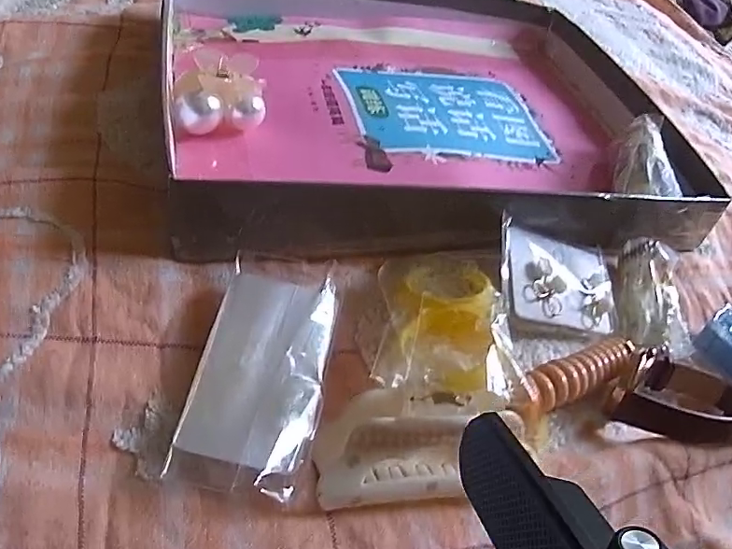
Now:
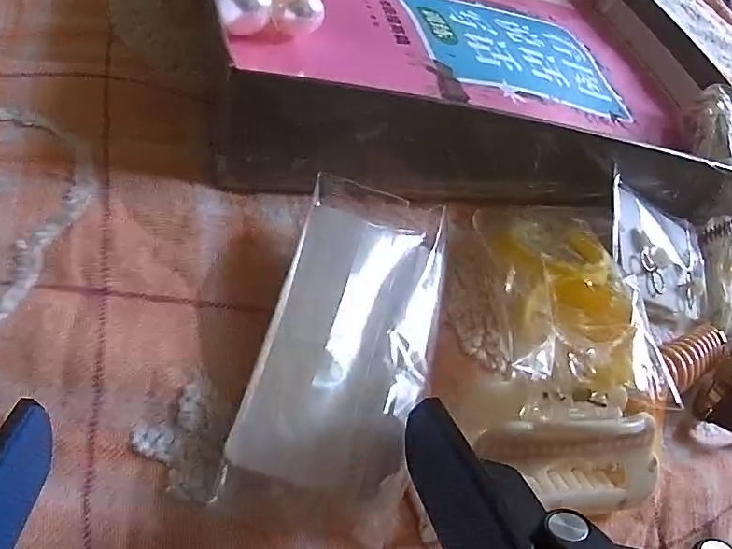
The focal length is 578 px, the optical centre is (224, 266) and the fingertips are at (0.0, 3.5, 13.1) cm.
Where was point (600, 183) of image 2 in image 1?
[496, 228]
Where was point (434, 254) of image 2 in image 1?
[326, 301]
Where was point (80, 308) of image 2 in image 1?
[77, 352]
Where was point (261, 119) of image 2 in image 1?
[201, 211]
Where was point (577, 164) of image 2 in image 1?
[475, 215]
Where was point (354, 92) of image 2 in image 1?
[270, 186]
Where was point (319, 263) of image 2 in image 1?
[236, 314]
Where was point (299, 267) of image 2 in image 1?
[221, 318]
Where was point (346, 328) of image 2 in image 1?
[253, 358]
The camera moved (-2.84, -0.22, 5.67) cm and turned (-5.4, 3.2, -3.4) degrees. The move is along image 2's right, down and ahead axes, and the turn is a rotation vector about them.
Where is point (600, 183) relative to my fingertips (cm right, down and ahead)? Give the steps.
In image 1: (496, 228)
Lens distortion: too large to triangulate
Depth by eye ≈ 16.5 cm
Right of the camera ≈ 12.8 cm
Down from the camera ≈ -2.8 cm
From the fingertips = (right, down, depth) − fingertips = (12.8, -2.8, 16.5) − (0.0, 3.5, 13.1) = (12.8, -6.3, 3.4) cm
Would closing now pinch that exact spot? no
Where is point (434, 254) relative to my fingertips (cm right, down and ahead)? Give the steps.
In image 1: (326, 301)
Lens distortion: small
With the camera's turn undone = (326, 301) rotated by (5.4, -3.2, 3.4) degrees = (292, 251)
Parallax in x = 292 − 434 = -142 px
Pixels from centre = 292 − 224 = 68 px
Depth = (focal length × move right − pixels from centre × move ahead) ÷ parallax = (578 × (-2.84) − 68 × 5.67) ÷ (-142) = (-1641.52 − 385.56) ÷ (-142) = -2027.08 ÷ (-142) = 14.3 cm
Right of the camera ≈ 5.5 cm
Down from the camera ≈ -0.3 cm
From the fingertips = (right, down, depth) − fingertips = (5.5, -0.3, 14.3) − (0.0, 3.5, 13.1) = (5.5, -3.8, 1.2) cm
Would closing now pinch that exact spot? no
